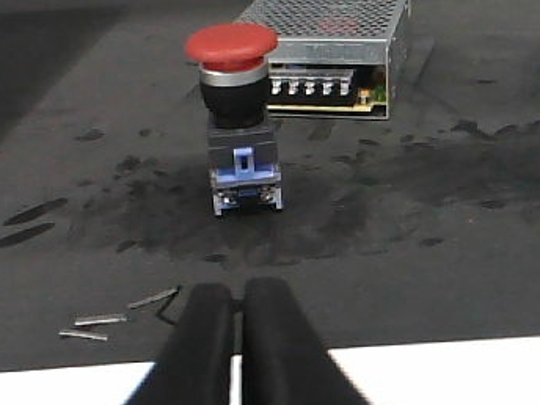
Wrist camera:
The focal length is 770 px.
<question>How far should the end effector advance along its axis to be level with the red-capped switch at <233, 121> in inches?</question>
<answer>Approx. 7.9 inches</answer>
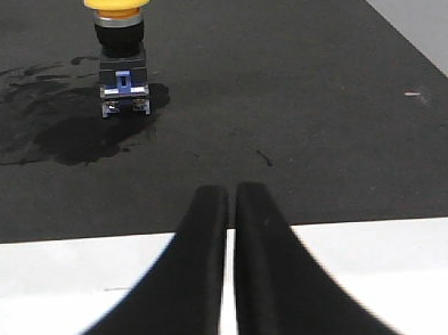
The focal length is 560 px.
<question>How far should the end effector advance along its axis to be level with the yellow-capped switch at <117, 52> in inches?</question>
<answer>Approx. 8.8 inches</answer>
